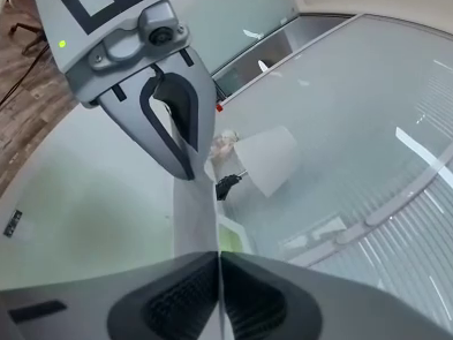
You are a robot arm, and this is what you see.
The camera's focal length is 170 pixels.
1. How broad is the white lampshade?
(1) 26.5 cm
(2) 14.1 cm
2
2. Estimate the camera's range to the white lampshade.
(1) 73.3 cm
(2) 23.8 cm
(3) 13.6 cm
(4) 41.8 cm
4
